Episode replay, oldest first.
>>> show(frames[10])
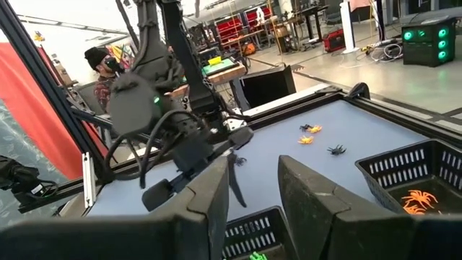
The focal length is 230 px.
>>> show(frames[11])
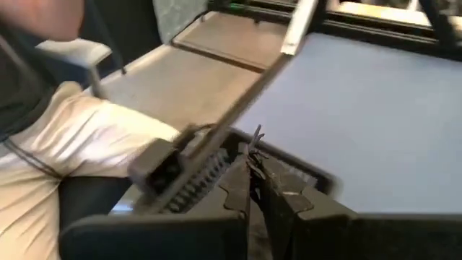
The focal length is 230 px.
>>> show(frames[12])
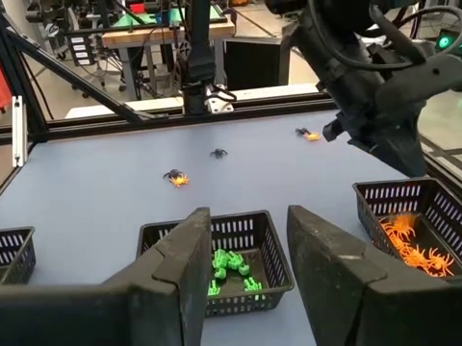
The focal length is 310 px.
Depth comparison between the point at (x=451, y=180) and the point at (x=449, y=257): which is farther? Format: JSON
{"answer": "point at (x=451, y=180)"}
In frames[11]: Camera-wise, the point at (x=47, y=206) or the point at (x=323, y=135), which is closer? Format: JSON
{"answer": "point at (x=323, y=135)"}
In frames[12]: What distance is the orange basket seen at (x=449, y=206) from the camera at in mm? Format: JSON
{"answer_mm": 388}
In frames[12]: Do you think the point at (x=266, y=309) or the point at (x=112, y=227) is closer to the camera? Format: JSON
{"answer": "point at (x=266, y=309)"}
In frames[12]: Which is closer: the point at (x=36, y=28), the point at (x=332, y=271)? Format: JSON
{"answer": "point at (x=332, y=271)"}
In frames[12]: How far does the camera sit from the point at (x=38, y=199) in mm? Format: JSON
{"answer_mm": 509}
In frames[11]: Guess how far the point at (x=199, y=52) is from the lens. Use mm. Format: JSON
{"answer_mm": 2025}
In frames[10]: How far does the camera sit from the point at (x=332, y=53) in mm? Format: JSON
{"answer_mm": 4552}
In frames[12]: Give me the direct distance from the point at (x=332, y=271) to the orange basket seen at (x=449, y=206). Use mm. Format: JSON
{"answer_mm": 397}
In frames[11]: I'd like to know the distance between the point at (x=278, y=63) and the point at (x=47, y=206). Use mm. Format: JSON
{"answer_mm": 583}
